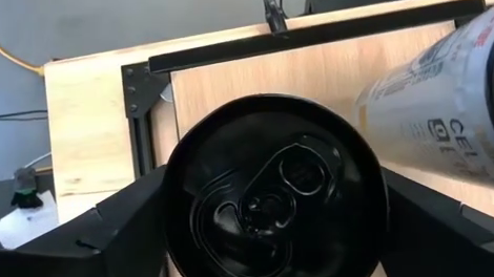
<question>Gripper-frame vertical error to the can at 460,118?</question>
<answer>3 cm up.</answer>
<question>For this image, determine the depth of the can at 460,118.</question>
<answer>Approx. 9 cm.</answer>
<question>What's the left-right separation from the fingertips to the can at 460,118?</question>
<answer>5 cm right.</answer>
